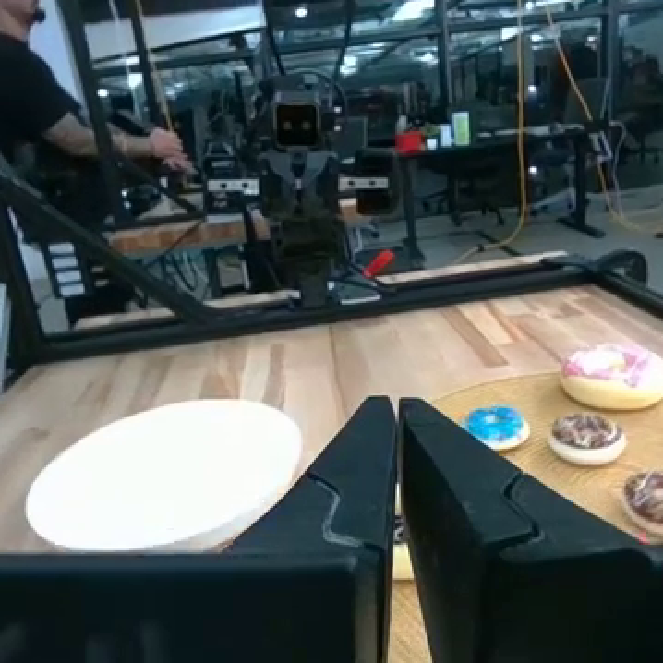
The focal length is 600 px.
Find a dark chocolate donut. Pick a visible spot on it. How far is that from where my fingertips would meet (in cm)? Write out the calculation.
Where the fingertips would meet: at (407, 432), depth ≈ 10.9 cm
Dark chocolate donut: at (582, 431), depth ≈ 41.6 cm
Ahead = object depth - fingertip depth = 41.6 - 10.9 = 30.7 cm
Right of the fingertips ≈ 15.1 cm
Down from the fingertips ≈ 5.2 cm
Total distance = √(ahead² + right² + down²) = √(30.7² + 15.1² + 5.2²) = 34.6 cm
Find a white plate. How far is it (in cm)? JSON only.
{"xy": [163, 484], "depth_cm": 44.8}
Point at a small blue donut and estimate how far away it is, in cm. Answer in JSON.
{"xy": [495, 423], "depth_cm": 45.1}
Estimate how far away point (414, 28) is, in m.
4.162
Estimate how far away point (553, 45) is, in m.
4.173
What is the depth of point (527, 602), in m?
0.052
